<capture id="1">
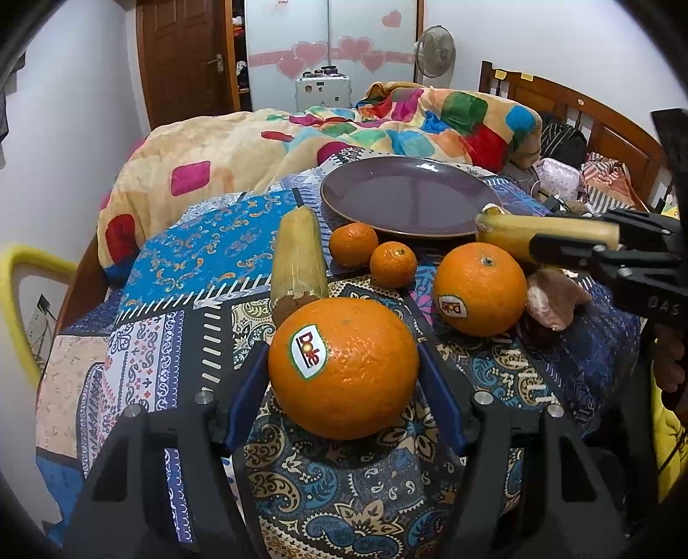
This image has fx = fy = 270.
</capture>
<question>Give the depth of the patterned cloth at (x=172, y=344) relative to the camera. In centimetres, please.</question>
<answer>15.3</answer>
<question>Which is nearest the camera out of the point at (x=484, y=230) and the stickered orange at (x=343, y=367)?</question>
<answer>stickered orange at (x=343, y=367)</answer>
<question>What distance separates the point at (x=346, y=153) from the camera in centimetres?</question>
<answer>43.3</answer>
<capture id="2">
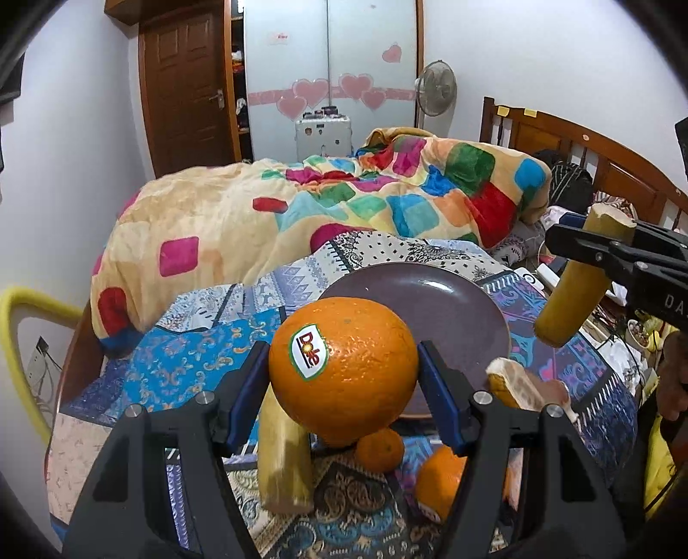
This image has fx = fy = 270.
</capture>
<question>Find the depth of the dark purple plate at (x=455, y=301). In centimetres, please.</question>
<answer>27.5</answer>
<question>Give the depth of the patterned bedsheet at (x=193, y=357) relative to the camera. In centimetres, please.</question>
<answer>23.0</answer>
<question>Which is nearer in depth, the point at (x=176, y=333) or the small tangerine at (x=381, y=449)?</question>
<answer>small tangerine at (x=381, y=449)</answer>
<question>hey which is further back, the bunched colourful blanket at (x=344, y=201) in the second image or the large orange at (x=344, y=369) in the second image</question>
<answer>bunched colourful blanket</answer>
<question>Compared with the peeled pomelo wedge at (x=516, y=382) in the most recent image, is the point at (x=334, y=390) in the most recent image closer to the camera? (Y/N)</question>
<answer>Y</answer>
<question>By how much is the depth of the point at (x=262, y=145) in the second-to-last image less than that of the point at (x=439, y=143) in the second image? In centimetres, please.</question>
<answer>21.4</answer>
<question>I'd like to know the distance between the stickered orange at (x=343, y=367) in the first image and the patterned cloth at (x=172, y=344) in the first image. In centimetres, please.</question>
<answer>13.9</answer>
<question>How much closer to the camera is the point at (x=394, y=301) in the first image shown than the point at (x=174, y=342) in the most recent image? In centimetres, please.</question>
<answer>6.9</answer>
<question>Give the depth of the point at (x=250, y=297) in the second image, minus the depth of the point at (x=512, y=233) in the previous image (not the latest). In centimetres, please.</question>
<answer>26.4</answer>
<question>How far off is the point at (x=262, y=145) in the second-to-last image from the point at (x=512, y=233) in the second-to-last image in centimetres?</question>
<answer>52.0</answer>
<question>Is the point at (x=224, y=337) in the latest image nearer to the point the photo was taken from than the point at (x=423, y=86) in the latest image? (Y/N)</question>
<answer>Y</answer>
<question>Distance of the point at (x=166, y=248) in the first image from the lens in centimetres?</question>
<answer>23.4</answer>
